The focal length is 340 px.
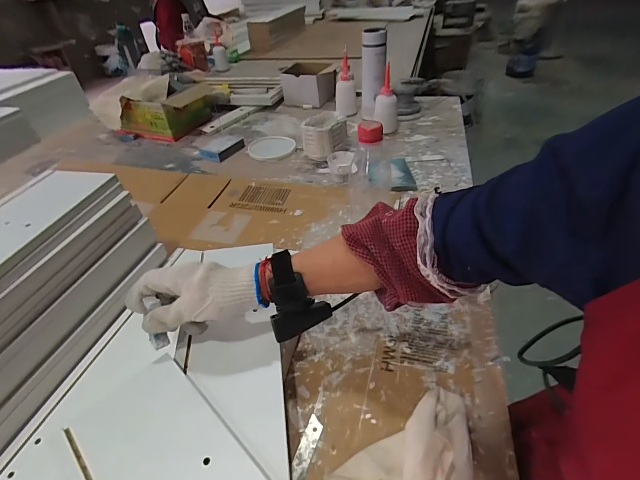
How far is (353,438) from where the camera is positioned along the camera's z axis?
36.1 centimetres

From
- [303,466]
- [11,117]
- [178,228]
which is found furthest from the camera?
[11,117]

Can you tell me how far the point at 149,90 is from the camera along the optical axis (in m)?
0.94

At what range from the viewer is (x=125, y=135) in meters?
1.01

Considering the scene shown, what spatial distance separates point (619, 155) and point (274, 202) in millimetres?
587

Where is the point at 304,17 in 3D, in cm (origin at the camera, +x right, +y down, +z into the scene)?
(-10.1, -145.5, 223.4)

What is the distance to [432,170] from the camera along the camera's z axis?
2.540 feet

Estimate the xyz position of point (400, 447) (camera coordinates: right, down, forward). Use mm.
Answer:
(80, 204, 336)

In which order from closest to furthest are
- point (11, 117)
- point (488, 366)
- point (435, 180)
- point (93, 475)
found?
point (93, 475), point (488, 366), point (435, 180), point (11, 117)

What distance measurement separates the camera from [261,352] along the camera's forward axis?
0.39 meters

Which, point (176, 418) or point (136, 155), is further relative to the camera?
point (136, 155)

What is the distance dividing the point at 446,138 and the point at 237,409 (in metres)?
0.80

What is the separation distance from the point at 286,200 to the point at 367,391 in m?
0.42

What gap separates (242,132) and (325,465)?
0.91 meters

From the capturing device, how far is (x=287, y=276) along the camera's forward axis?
0.35m

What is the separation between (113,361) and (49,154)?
86.8cm

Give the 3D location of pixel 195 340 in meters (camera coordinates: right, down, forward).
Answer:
(-0.147, 0.118, 0.403)

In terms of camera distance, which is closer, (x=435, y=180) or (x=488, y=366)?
(x=488, y=366)

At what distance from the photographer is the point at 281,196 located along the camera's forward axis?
71.6cm

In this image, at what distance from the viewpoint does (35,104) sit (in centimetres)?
159.9

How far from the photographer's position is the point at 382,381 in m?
0.41

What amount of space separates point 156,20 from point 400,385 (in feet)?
6.92

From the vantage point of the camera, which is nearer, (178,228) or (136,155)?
(178,228)
